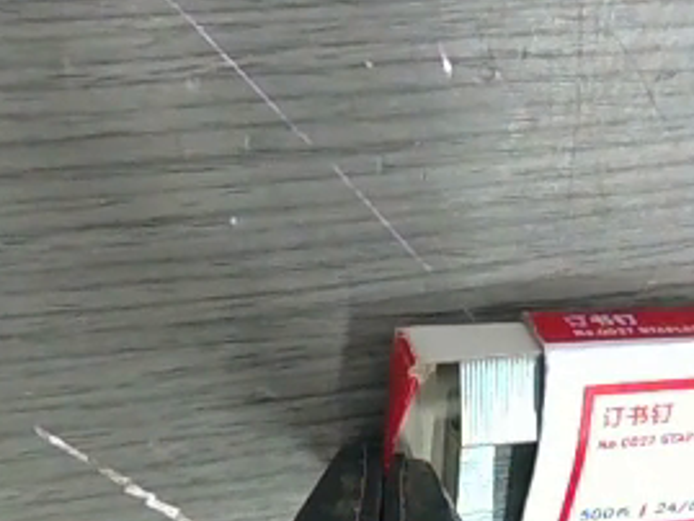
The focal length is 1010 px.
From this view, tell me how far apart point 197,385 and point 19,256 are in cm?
2.9

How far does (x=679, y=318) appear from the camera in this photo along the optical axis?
14.5cm

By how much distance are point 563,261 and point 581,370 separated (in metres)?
0.015

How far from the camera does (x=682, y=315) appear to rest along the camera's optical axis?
146 mm

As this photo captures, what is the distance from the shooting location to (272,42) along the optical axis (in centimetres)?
12.2

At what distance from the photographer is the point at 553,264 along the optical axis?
14.1cm

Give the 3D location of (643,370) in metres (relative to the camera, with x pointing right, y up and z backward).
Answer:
(0.041, -0.015, -0.138)

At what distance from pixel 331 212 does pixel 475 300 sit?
2.5cm

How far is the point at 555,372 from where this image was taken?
136mm

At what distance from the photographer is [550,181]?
0.444 feet

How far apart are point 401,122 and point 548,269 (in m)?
0.031

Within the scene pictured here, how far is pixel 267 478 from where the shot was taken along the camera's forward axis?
0.149 m

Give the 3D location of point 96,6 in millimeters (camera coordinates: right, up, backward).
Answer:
(-28, 28, -117)

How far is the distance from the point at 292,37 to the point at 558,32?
0.108 feet

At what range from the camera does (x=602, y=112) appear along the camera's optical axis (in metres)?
0.132

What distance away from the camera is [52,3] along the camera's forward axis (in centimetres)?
11.7

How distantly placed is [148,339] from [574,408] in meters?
0.059

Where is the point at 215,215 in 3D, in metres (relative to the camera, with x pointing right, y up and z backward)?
(-0.017, 0.005, -0.130)
